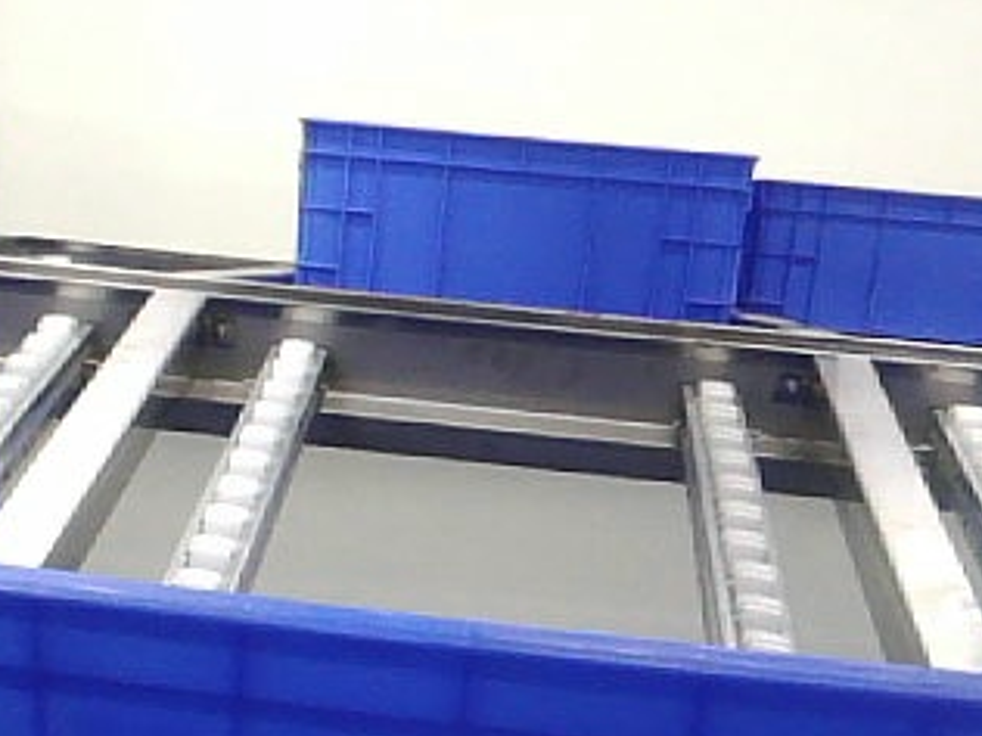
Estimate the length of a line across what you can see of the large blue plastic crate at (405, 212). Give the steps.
Physical size ≈ 39.9 cm
Edge pixels: (302, 203), (742, 240)
Size in the image = √((742 − 302)² + (240 − 203)²) = 442 px
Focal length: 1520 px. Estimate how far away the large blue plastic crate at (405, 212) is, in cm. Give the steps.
Depth = focal length × physical size ÷ size in the image = 1520 × 39.9 ÷ 442 = 137.2 cm
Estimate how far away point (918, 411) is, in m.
1.022
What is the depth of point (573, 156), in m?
1.361
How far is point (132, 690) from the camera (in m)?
0.468
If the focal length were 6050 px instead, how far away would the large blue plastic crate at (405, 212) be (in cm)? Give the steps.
Depth = focal length × physical size ÷ size in the image = 6050 × 39.9 ÷ 442 = 546.1 cm
